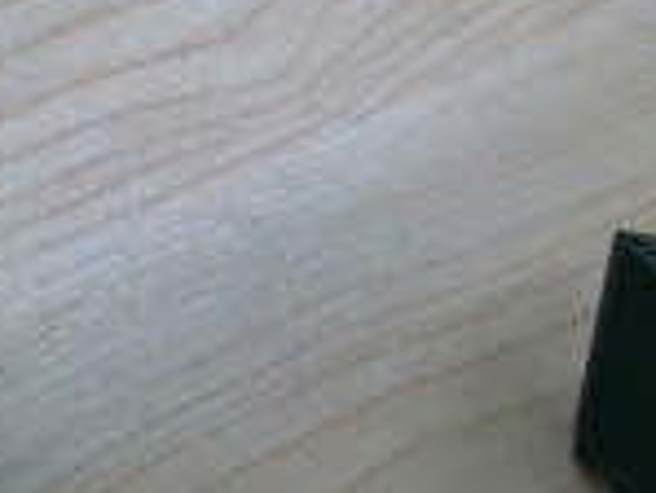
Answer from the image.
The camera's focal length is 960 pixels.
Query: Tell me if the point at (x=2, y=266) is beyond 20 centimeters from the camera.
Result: no
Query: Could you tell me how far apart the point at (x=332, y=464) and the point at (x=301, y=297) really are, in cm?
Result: 2.0 centimeters
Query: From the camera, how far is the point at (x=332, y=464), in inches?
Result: 4.1 inches
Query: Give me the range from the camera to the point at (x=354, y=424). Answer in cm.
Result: 10.7 centimeters
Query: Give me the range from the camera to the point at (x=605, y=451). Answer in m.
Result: 0.104 meters
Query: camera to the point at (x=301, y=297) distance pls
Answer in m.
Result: 0.113 meters
